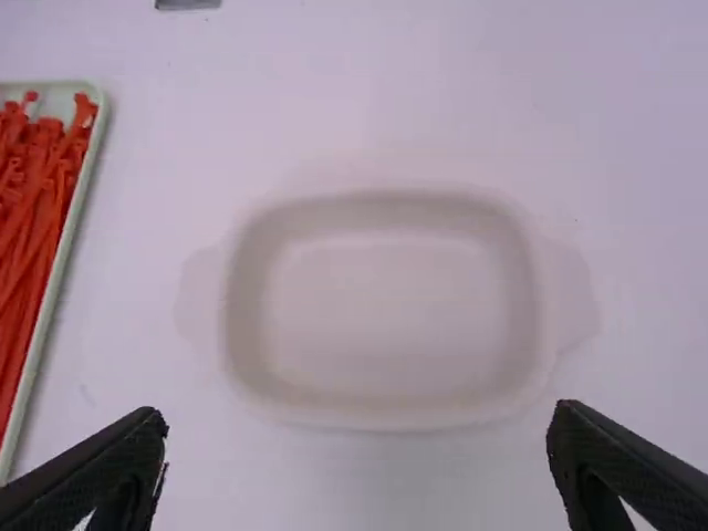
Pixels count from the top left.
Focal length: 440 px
What is the distance between the camera and point (331, 146) in cm? -> 33 cm.
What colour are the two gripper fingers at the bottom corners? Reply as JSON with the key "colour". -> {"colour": "black"}
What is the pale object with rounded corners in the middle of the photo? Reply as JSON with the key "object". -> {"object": "dish"}
How far is the white dish at (388, 310) from me, looking through this camera in cm? -> 28 cm.
is point (413, 352) nearer to camera compared to point (230, 41) -> Yes.
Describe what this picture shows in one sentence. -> An empty white dish sits on a pale surface between two dark gripper fingers, with part of a tray of red-orange strips at the left edge.
